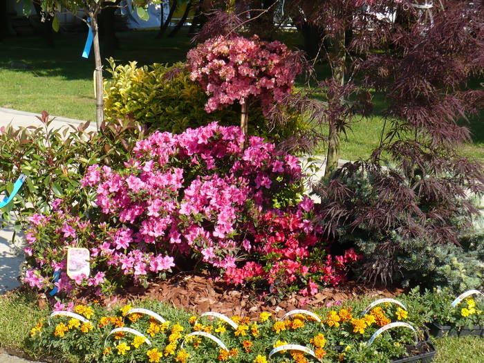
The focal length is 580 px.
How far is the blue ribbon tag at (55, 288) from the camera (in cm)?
383.0
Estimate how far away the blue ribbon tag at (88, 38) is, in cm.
450.8
